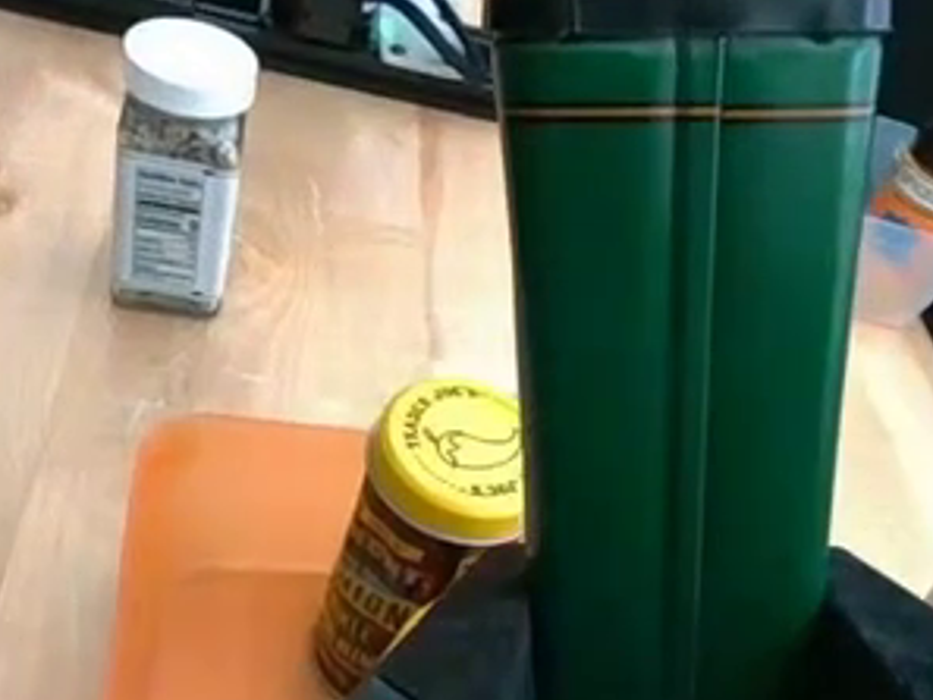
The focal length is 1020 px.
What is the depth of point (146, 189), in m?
0.367
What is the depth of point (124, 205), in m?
0.372
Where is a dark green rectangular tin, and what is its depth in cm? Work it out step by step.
Position in the image: (695, 350)
Edge pixels: (523, 400), (840, 400)
Span in pixels = 840 - 523 = 317 px
True span ≈ 2.7 cm
Depth = focal length * true span / span in pixels = 1020 * 2.7 / 317 = 8.7 cm
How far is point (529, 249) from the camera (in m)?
0.083
